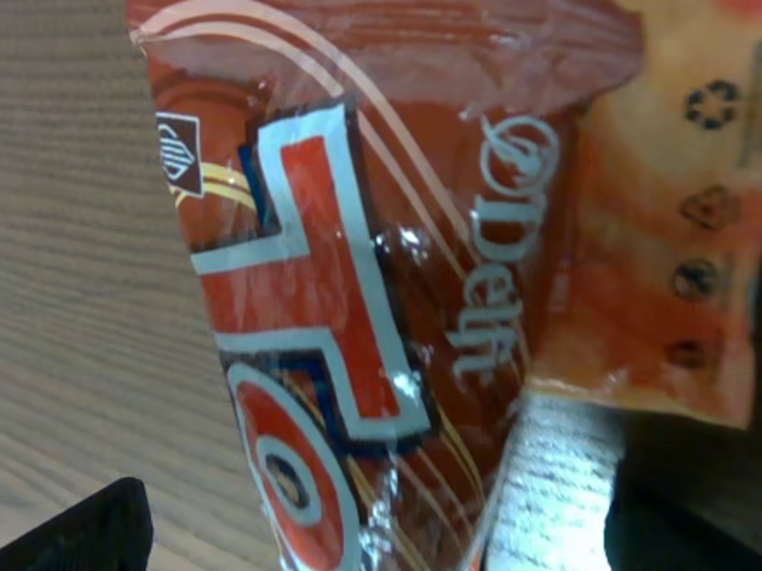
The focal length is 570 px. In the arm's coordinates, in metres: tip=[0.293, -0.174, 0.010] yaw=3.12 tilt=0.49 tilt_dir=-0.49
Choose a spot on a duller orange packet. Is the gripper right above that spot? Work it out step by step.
Duller orange packet: at (683, 226)
Where the gripper would land: (368, 512)
Error right in the image ≈ 0.040 m
Error up in the image ≈ 0.051 m
Image right, in the arm's axes = (cos(yaw), sin(yaw)) = (cos(3.12), sin(3.12)) = (-1.000, 0.022)
Image up, in the arm's axes = (-sin(yaw), cos(yaw)) = (-0.022, -1.000)
Move = error right × image right + error up × image up = 0.040 × (-1.000, 0.022) + 0.051 × (-0.022, -1.000) = (-0.041, -0.050) m
Target = tip + move = (0.293, -0.174) + (-0.041, -0.050) = (0.252, -0.224) m
Distance to move = √((-0.041)² + (-0.050)²) = 0.065 m
Lined up (within 0.02 m)? 0.065 ≥ 0.02, so no
